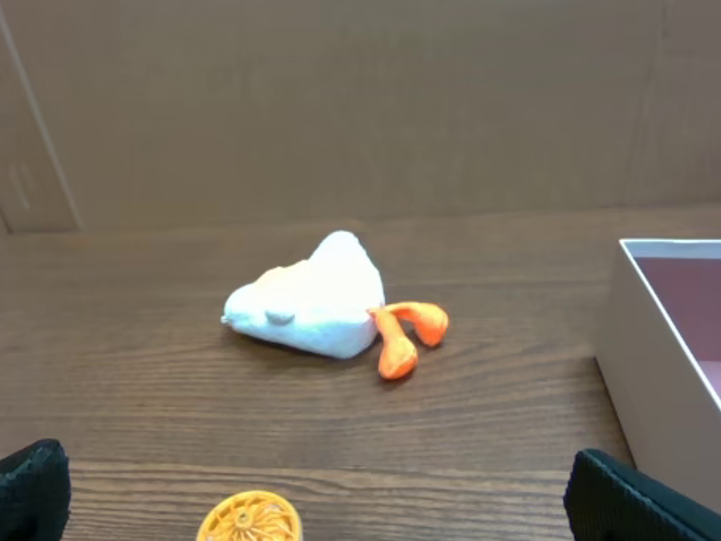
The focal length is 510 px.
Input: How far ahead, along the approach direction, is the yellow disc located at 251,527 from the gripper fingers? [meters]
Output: approx. 0.099 m
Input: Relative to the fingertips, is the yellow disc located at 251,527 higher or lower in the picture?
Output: lower
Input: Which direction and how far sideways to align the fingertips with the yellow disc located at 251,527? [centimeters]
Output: left by 3.4 cm
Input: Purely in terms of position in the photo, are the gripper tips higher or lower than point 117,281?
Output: lower
